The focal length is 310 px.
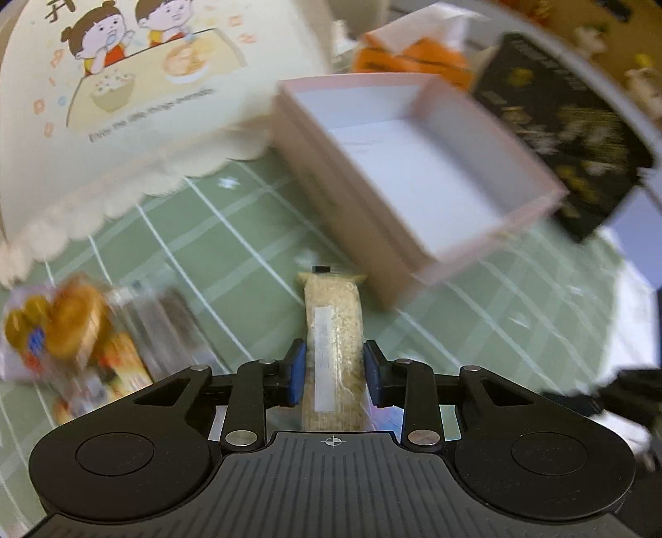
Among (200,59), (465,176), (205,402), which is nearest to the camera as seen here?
(205,402)

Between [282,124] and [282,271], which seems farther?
[282,124]

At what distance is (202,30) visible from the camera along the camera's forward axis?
0.189 metres

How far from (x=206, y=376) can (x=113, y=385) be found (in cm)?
10.3

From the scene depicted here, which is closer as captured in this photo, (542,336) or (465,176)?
(542,336)

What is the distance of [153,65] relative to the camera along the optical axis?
0.183 m

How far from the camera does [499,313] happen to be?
220 mm

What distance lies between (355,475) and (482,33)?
1261 mm

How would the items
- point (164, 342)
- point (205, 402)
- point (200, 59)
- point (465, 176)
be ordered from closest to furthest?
1. point (205, 402)
2. point (164, 342)
3. point (200, 59)
4. point (465, 176)

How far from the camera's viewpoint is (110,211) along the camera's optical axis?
0.206 m

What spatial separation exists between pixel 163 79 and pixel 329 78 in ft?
0.477

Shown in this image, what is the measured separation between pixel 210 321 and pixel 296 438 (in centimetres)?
13.9

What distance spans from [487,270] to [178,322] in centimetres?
23.9

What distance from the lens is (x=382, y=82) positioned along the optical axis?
0.266 m

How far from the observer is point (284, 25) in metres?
0.222

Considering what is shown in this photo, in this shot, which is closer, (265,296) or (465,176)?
(265,296)

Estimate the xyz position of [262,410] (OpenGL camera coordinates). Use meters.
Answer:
(-0.017, -0.035, -0.070)

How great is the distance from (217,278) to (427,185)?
0.205 m

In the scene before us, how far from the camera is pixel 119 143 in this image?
19.7 cm

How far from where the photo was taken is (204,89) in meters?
0.217

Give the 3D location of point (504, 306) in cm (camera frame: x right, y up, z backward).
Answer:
(14.1, -2.8, -22.4)

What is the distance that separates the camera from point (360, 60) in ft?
1.024

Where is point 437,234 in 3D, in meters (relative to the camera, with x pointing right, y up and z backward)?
(0.088, 0.031, -0.248)
